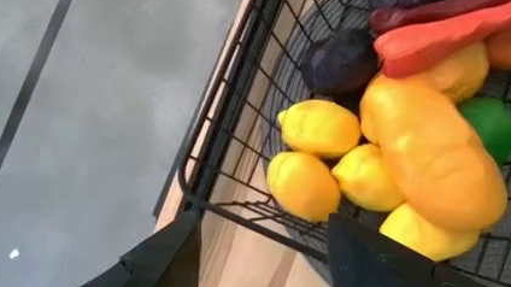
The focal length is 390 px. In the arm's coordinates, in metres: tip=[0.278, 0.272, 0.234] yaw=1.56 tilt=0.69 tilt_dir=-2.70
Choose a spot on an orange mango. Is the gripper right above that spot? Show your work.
Orange mango: at (436, 156)
Going straight down, the gripper lands at: (344, 255)
Offset right in the picture ≈ 0.067 m
Offset up in the picture ≈ 0.057 m
Picture right, in the arm's axes = (cos(yaw), sin(yaw)) = (cos(1.56), sin(1.56)) = (0.011, 1.000)
Picture up, in the arm's axes = (-sin(yaw), cos(yaw)) = (-1.000, 0.011)
Move = offset right * picture right + offset up * picture up = 0.067 * (0.011, 1.000) + 0.057 * (-1.000, 0.011) = (-0.056, 0.068) m
Goal = tip + move = (0.278, 0.272) + (-0.056, 0.068) = (0.222, 0.340) m
Distance to move = sqrt((-0.056)^2 + 0.068^2) = 0.088 m
Lined up (within 0.02 m)? 0.088 >= 0.02, so no
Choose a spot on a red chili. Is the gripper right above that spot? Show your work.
Red chili: at (480, 21)
Going straight down, the gripper lands at: (344, 255)
Offset right in the picture ≈ 0.106 m
Offset up in the picture ≈ 0.152 m
Picture right, in the arm's axes = (cos(yaw), sin(yaw)) = (cos(1.56), sin(1.56)) = (0.011, 1.000)
Picture up, in the arm's axes = (-sin(yaw), cos(yaw)) = (-1.000, 0.011)
Move = offset right * picture right + offset up * picture up = 0.106 * (0.011, 1.000) + 0.152 * (-1.000, 0.011) = (-0.151, 0.108) m
Goal = tip + move = (0.278, 0.272) + (-0.151, 0.108) = (0.127, 0.380) m
Distance to move = sqrt((-0.151)^2 + 0.108^2) = 0.186 m
Lined up (within 0.02 m)? 0.186 >= 0.02, so no
